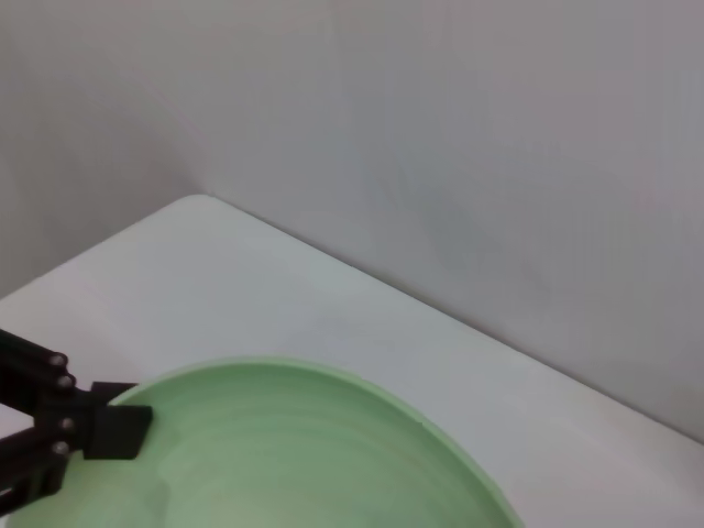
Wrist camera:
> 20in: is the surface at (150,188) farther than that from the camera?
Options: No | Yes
Yes
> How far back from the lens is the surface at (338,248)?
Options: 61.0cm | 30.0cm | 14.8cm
61.0cm
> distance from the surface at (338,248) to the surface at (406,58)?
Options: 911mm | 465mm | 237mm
237mm
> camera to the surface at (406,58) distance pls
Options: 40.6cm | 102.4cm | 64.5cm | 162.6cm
40.6cm
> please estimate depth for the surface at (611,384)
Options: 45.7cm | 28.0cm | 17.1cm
45.7cm
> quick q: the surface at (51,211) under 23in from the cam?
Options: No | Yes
No
